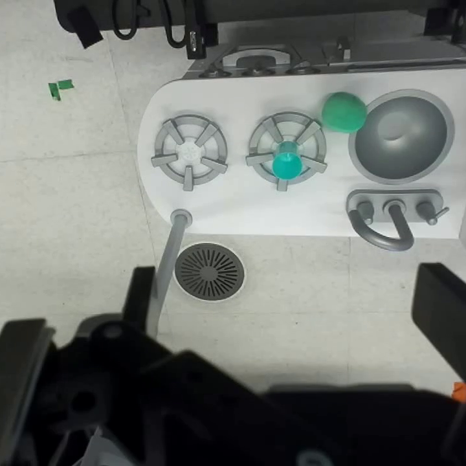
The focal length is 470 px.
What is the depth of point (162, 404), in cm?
9.1
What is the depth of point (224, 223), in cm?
95.6
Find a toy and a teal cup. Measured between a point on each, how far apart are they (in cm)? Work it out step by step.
Toy: pixel (344, 113), depth: about 76.2 cm
Teal cup: pixel (287, 164), depth: about 81.9 cm
Gap across the image: about 10.9 cm
Depth gap = 81.9 - 76.2 = 5.7 cm
Distance = sqrt(gap across the image^2 + depth gap^2) = sqrt(10.9^2 + 5.7^2) = 12.3 cm
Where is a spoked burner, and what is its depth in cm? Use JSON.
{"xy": [259, 137], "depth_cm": 83.8}
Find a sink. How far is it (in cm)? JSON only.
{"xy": [406, 138], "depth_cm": 80.9}
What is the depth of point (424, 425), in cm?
8.8
